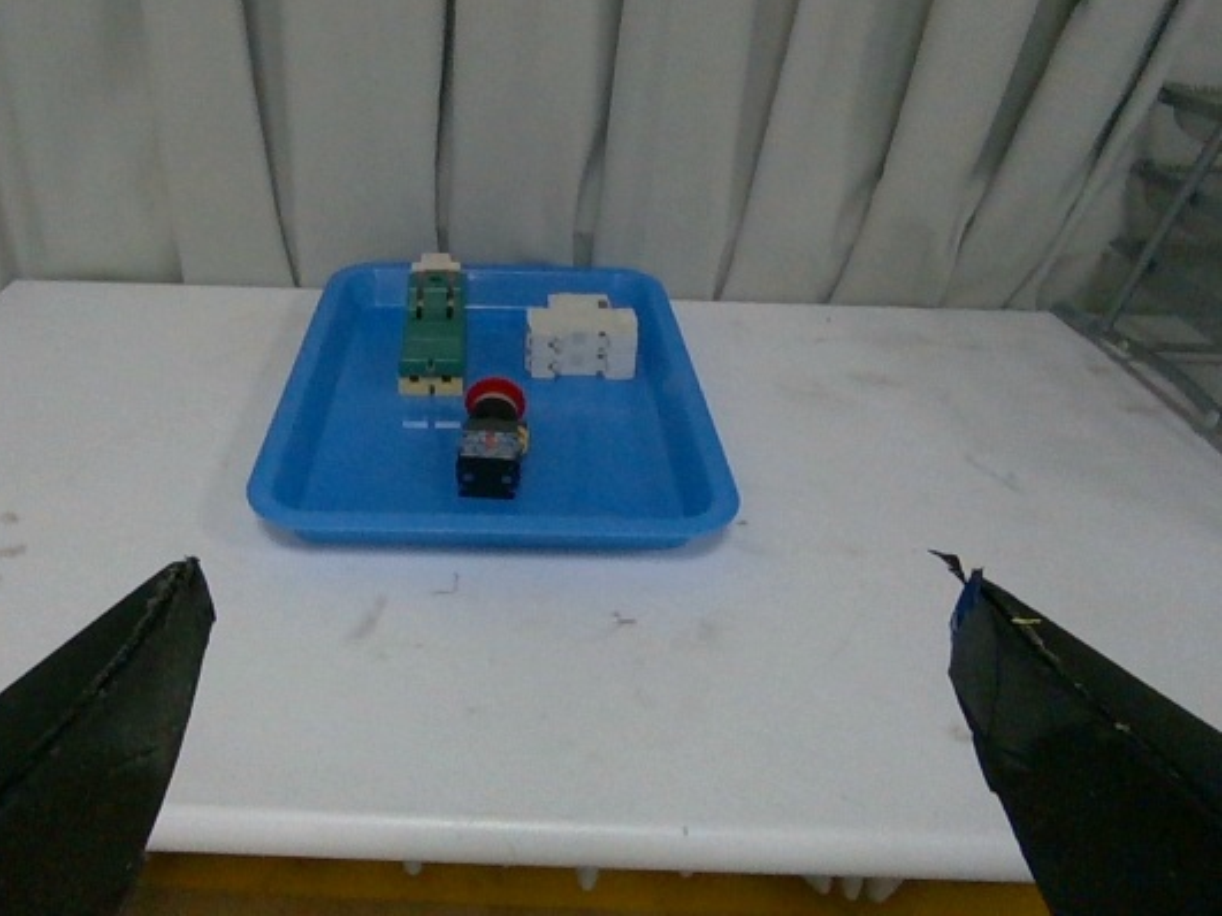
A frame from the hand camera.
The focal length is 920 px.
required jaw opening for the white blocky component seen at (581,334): 0.074 metres
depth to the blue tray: 0.555 metres
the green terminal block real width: 0.040 metres
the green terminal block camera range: 0.606 metres
